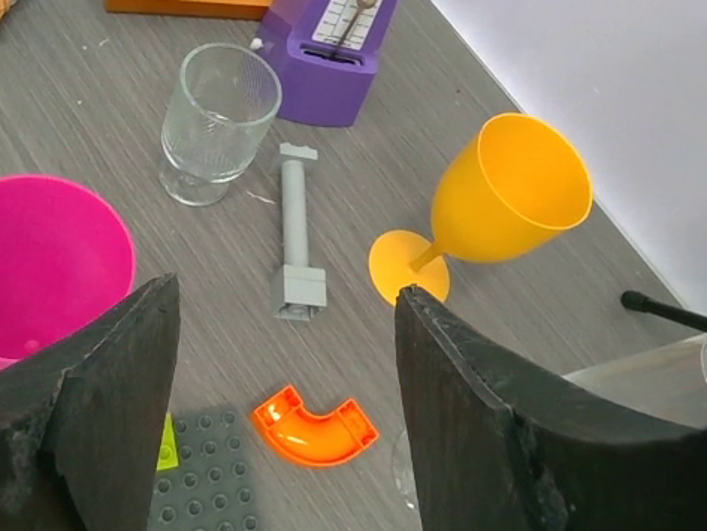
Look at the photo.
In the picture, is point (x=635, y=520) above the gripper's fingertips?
No.
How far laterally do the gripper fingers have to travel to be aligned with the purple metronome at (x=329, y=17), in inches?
1.1 in right.
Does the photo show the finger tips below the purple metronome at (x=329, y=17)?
Yes.
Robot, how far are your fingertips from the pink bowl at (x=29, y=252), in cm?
21.0 cm.
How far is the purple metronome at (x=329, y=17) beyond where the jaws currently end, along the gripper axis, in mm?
362 mm.
